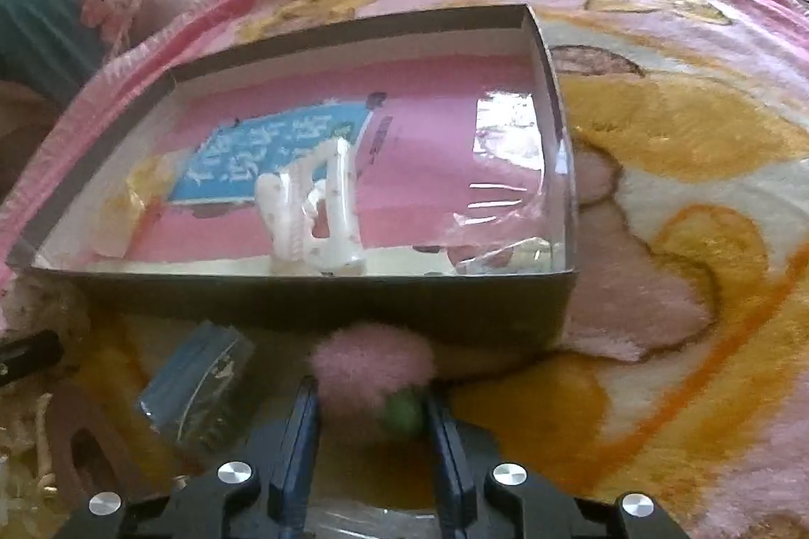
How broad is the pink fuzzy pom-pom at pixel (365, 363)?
34 millimetres
